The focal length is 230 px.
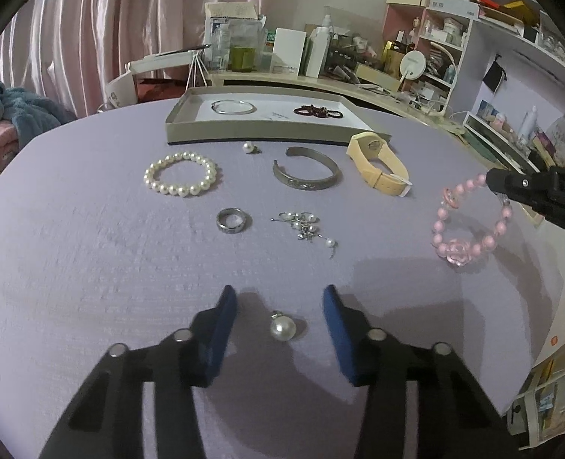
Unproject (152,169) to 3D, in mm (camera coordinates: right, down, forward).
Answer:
(-124, -58, 190)

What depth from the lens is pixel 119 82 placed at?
41.3 centimetres

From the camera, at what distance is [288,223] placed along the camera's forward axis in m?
0.17

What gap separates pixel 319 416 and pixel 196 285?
0.10 meters

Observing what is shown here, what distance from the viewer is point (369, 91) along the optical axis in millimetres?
778

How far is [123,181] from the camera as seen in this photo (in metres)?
0.18

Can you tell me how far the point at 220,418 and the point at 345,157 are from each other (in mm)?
274

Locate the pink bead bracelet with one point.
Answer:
(469,223)

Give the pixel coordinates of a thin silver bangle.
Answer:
(233,106)

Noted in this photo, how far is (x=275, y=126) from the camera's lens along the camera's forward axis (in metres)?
0.25

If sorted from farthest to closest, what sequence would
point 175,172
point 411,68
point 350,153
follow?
point 411,68 > point 350,153 > point 175,172

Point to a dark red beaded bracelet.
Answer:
(317, 111)

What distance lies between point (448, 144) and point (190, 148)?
0.59 m

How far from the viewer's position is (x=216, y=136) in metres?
0.24

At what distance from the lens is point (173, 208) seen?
0.17 metres

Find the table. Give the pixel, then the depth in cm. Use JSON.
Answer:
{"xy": [94, 253], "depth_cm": 12.6}

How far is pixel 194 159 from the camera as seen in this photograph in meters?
0.21

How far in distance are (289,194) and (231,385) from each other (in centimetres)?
15.2

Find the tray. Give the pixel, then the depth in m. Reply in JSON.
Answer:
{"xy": [244, 132], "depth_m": 0.243}

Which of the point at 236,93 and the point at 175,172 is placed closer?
the point at 175,172

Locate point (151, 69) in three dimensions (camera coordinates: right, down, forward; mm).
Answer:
(-378, -470, 468)

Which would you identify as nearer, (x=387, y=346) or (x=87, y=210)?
(x=387, y=346)
